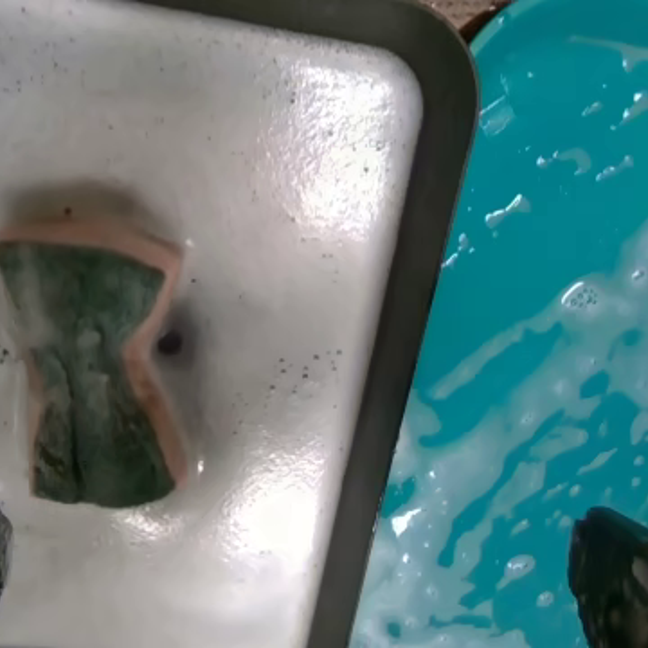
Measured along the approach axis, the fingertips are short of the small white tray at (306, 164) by 0.118m.
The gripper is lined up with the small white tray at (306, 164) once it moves 0.006m to the right and 0.037m up.
